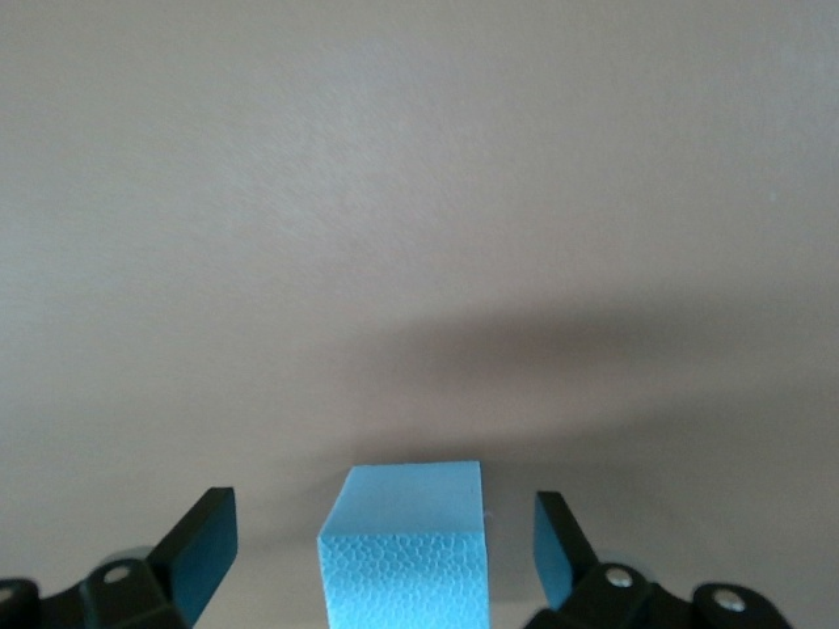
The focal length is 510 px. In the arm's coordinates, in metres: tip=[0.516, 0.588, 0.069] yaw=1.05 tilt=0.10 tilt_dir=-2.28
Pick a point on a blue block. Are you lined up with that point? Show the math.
Blue block: at (400, 540)
Going straight down, the gripper lands at: (413, 429)
Error right in the picture ~ 0.004 m
Error up in the picture ~ -0.016 m
Picture right, in the arm's axes = (cos(yaw), sin(yaw)) = (cos(1.05), sin(1.05)) = (0.498, 0.867)
Picture up, in the arm's axes = (-sin(yaw), cos(yaw)) = (-0.867, 0.498)
Move = error right * picture right + error up * picture up = 0.004 * (0.498, 0.867) + (-0.016) * (-0.867, 0.498) = (0.016, -0.004) m
New position = tip + move = (0.516, 0.588) + (0.016, -0.004) = (0.532, 0.584) m
Length of the move = sqrt(0.016**2 + (-0.004)**2) = 0.016 m
Lined up (within 0.02 m)? 0.016 < 0.02, so yes
